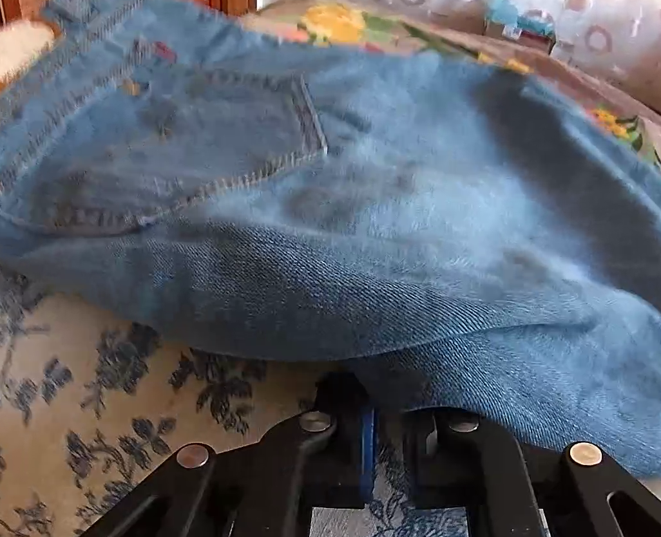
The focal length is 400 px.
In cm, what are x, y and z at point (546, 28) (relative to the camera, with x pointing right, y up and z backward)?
(90.3, 104.1, -132.9)

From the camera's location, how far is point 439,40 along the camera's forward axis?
99.8cm

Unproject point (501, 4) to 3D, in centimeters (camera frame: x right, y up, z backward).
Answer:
(72.4, 117.5, -138.3)

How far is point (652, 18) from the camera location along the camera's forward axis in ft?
3.421

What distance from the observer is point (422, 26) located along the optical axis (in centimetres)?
105.3

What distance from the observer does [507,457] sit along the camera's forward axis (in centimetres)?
6.5

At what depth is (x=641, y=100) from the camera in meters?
1.321

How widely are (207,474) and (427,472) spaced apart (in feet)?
0.138

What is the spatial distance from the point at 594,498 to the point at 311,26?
1.195 meters

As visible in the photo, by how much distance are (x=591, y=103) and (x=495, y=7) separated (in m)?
0.866

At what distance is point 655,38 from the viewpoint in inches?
43.09

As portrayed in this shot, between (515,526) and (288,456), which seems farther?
(288,456)

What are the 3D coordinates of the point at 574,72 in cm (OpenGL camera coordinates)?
(71.2, 58.5, -93.3)

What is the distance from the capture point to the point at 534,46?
1316 mm

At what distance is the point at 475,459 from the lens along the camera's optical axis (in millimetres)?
69

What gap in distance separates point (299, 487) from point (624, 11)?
197.3cm

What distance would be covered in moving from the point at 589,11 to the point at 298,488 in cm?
196.3

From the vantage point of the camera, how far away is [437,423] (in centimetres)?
7.9
